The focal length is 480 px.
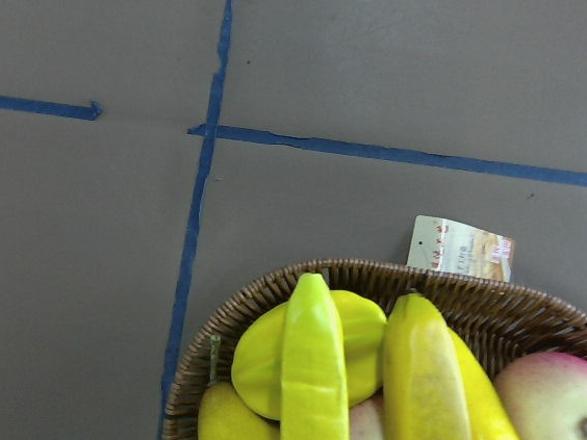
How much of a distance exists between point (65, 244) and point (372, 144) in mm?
245

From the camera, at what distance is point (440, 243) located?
0.348m

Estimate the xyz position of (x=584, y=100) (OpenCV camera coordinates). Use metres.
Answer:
(0.218, -0.090, 0.364)

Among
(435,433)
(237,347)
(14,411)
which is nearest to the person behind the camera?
(435,433)

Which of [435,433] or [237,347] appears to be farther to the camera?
[237,347]

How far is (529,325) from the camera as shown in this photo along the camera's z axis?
32.6 cm

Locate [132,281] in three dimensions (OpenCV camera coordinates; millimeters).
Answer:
(-121, 46, 359)

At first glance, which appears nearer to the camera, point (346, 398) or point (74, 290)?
point (346, 398)

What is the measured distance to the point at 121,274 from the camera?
0.360 metres

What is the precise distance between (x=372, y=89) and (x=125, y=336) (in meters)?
0.263

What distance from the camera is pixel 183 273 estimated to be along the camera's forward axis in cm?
35.9

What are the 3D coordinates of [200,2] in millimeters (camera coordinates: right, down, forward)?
(-74, -173, 378)

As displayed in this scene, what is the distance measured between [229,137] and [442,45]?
178 mm

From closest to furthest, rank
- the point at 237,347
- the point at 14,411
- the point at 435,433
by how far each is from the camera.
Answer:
the point at 435,433 → the point at 237,347 → the point at 14,411

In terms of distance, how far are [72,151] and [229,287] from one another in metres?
0.162

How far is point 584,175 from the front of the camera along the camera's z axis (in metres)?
0.359

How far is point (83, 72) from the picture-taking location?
37.5 cm

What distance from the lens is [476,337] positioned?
1.113ft

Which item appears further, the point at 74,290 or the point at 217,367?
the point at 74,290

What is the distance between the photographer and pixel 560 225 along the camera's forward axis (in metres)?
0.356

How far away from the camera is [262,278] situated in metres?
0.312

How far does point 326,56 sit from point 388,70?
0.161ft

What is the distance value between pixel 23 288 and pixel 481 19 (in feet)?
1.332
